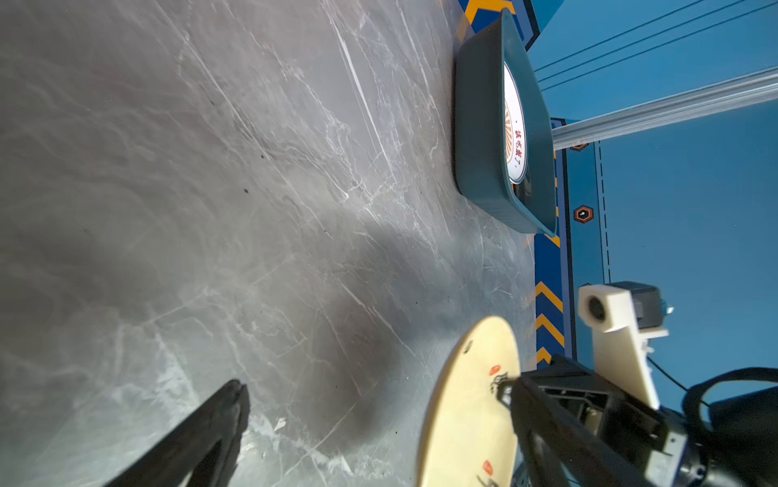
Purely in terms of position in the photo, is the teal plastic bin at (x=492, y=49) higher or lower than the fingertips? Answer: higher
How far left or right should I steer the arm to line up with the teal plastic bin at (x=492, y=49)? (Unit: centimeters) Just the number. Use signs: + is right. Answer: 14.4
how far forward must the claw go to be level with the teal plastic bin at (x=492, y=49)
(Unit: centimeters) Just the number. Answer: 33.0
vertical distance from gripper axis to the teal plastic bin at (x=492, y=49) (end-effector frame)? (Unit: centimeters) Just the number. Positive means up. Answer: 13.2
